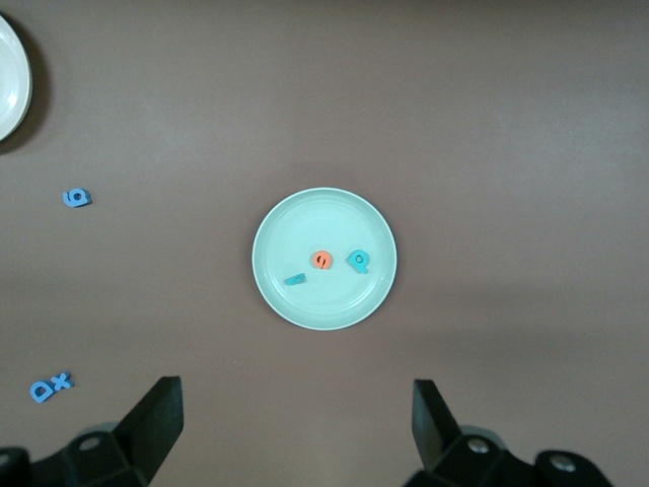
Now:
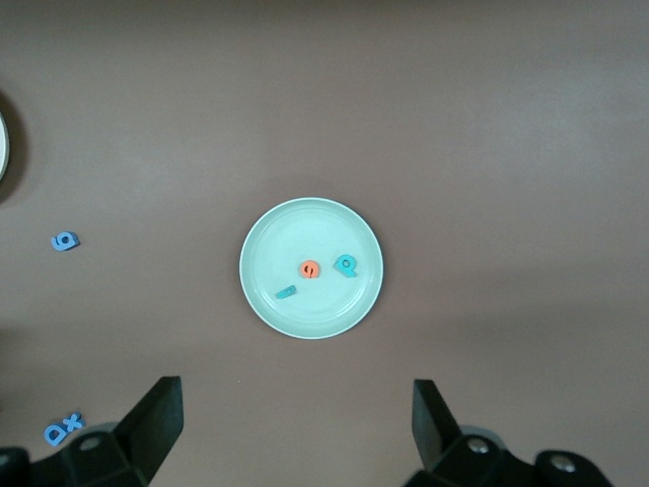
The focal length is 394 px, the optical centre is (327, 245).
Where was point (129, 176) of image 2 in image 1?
[151, 140]
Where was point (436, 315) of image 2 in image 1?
[440, 321]
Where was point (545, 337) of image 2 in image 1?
[542, 357]
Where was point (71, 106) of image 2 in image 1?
[101, 60]
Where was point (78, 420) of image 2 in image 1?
[67, 380]
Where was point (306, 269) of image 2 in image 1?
[319, 259]
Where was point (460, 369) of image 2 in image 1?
[456, 378]
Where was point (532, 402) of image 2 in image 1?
[521, 418]
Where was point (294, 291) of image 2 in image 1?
[303, 280]
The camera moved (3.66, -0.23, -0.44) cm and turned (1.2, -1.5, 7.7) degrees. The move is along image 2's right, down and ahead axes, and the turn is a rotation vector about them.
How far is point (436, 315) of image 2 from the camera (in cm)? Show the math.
In image 1: (440, 321)
Lens distortion: small
With the camera's turn undone = (440, 321) rotated by (-1.2, 1.5, -7.7) degrees = (462, 313)
Parallax in x = 462 - 436 = 26 px
Pixels from centre = 462 - 327 = 135 px
Depth = (focal length * move right - pixels from centre * move ahead) / parallax = (394 * 3.66 - 135 * (-0.44)) / 26 = (1442.04 - (-59.4)) / 26 = 1501.44 / 26 = 57.7 cm
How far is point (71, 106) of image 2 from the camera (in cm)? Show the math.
In image 1: (101, 60)
Lens distortion: small
With the camera's turn undone = (101, 60) rotated by (-1.2, 1.5, -7.7) degrees = (95, 103)
Parallax in x = 95 - 71 = 24 px
Pixels from centre = 95 - 327 = -232 px
Depth = (focal length * move right - pixels from centre * move ahead) / parallax = (394 * 3.66 - (-232) * (-0.44)) / 24 = (1442.04 - 102.08) / 24 = 1339.96 / 24 = 55.8 cm
